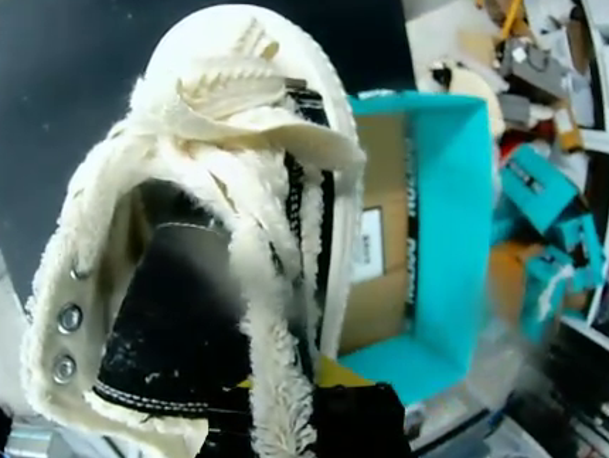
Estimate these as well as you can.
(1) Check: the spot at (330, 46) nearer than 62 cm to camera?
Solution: yep
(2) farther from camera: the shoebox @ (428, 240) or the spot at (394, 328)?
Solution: Depth comparison of the shoebox @ (428, 240) and the spot at (394, 328): the farther is the spot at (394, 328).
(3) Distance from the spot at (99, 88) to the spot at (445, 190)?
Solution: distance from the spot at (445, 190) to the spot at (99, 88) is roughly 47.3 cm
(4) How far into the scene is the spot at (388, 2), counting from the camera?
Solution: The spot at (388, 2) has a depth from the camera of 36.1 cm.
